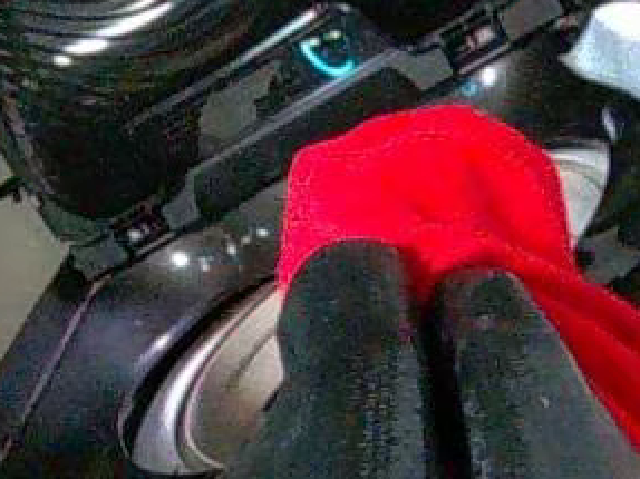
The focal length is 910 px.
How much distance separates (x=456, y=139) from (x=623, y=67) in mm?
482

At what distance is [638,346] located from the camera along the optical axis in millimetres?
106

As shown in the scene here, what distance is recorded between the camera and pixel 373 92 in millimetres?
800

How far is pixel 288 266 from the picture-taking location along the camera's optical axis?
0.113 metres

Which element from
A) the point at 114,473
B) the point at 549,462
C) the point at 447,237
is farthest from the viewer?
the point at 114,473

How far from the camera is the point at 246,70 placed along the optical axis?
793 mm

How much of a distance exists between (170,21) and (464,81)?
0.831 ft

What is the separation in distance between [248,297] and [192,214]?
9.7cm

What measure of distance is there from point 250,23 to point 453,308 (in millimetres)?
695

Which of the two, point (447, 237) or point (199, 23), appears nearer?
point (447, 237)

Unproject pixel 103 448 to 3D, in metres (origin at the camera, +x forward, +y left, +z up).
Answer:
(0.765, 0.181, -0.176)

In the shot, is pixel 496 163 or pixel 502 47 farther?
pixel 502 47

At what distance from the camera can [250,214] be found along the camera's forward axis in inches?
34.53

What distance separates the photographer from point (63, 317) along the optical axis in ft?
2.816

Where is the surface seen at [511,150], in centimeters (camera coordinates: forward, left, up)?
(12.5, -2.7, 1.2)

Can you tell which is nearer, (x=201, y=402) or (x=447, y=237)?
(x=447, y=237)

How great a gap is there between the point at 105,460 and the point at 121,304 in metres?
0.176

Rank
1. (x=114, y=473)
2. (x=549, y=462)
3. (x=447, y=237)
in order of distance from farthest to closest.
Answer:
(x=114, y=473) > (x=447, y=237) > (x=549, y=462)

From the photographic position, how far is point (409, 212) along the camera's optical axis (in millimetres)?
112

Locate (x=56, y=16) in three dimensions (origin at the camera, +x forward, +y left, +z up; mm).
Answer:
(749, 216, 183)

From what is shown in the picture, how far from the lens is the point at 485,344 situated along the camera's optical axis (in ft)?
0.255

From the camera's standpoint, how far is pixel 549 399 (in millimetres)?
69

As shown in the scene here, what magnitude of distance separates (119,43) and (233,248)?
0.228m
